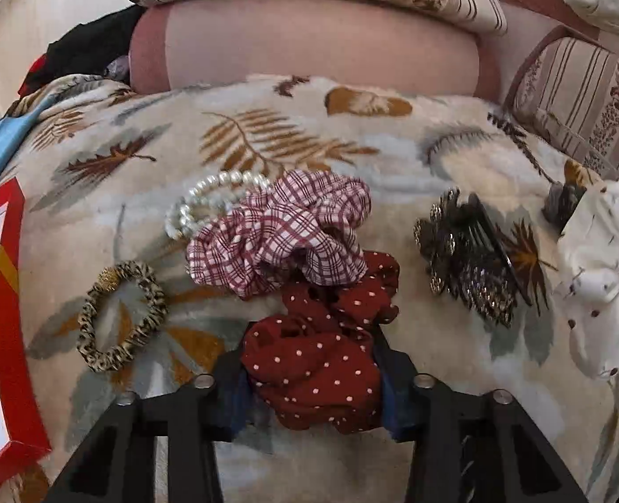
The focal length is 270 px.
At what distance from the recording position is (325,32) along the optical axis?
1.177 feet

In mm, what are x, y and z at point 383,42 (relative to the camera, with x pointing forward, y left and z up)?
(376, -132, 385)

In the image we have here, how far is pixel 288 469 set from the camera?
0.271 feet

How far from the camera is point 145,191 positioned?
0.564ft

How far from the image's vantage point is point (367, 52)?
15.29 inches

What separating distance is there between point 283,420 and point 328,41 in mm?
516

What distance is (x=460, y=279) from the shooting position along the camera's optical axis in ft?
0.447

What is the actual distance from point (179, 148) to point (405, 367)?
9.41 inches

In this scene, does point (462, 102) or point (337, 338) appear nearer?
point (337, 338)

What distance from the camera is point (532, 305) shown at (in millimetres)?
142

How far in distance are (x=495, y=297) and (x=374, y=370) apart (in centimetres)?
8.6

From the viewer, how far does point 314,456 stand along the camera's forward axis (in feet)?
0.286

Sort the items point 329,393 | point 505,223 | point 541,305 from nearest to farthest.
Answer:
point 329,393 < point 541,305 < point 505,223

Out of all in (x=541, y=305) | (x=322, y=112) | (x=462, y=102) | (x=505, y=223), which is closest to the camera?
(x=541, y=305)

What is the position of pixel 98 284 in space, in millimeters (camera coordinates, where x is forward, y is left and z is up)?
(120, 120, -18)

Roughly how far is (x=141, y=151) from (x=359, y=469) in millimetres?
286

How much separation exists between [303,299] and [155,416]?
0.069 m

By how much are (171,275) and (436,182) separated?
21.8 cm

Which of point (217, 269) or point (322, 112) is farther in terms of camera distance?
point (322, 112)

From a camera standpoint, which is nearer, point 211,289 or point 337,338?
point 337,338

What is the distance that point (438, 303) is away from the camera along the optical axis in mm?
141

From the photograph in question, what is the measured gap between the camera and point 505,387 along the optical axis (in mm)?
106

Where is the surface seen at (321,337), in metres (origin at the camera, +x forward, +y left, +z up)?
(0.090, -0.004, -0.030)
